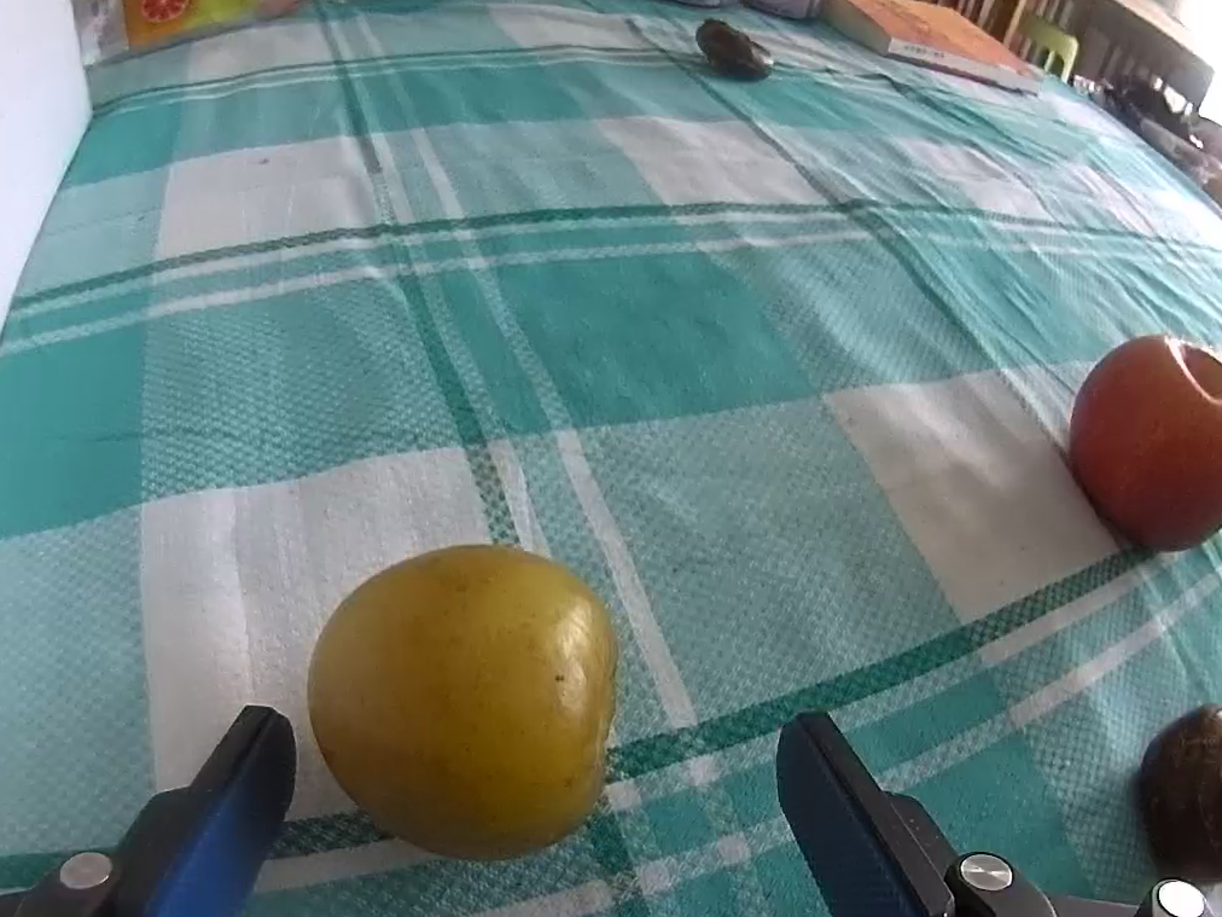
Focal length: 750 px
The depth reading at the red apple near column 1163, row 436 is 6 inches.
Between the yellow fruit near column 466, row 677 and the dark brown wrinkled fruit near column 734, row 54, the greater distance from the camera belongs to the dark brown wrinkled fruit.
